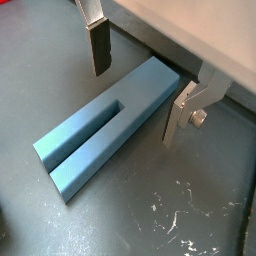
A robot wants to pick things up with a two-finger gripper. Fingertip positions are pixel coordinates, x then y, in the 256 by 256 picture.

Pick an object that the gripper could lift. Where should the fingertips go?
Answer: [[100, 93], [145, 140]]

